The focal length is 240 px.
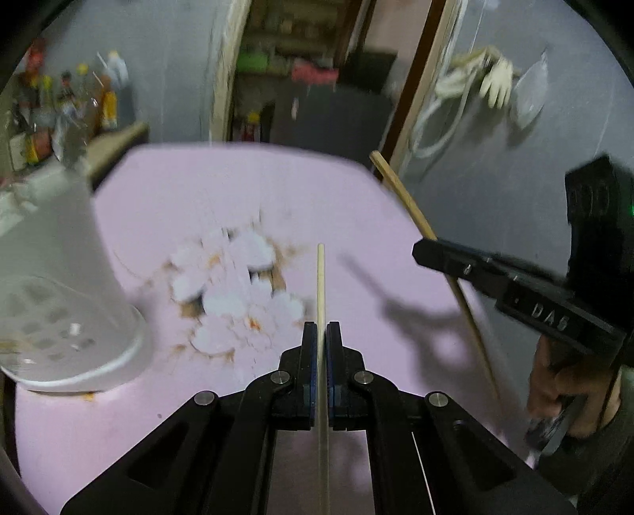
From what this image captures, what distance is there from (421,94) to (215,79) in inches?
28.79

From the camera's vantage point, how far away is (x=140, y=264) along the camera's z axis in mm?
181

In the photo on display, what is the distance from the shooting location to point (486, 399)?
160 millimetres

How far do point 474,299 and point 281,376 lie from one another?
266 millimetres

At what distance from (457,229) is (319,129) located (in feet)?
2.616

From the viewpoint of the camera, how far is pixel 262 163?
359 mm

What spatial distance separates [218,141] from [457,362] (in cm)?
81.3

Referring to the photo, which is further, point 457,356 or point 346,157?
point 346,157

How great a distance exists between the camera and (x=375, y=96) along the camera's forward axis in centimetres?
100.4

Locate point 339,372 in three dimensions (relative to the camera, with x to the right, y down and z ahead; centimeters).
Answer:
(0.8, 3.8, 8.2)

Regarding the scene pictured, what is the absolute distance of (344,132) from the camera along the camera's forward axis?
1122mm

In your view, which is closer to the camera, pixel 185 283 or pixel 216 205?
pixel 185 283

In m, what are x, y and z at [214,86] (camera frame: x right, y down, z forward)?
(-0.304, -0.527, 0.516)

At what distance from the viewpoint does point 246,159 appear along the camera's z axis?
35.9cm

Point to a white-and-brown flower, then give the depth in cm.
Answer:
(238, 293), 18.7 cm

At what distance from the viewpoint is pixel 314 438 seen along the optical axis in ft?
0.407

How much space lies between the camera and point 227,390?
0.131 m

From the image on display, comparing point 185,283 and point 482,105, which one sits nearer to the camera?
point 185,283
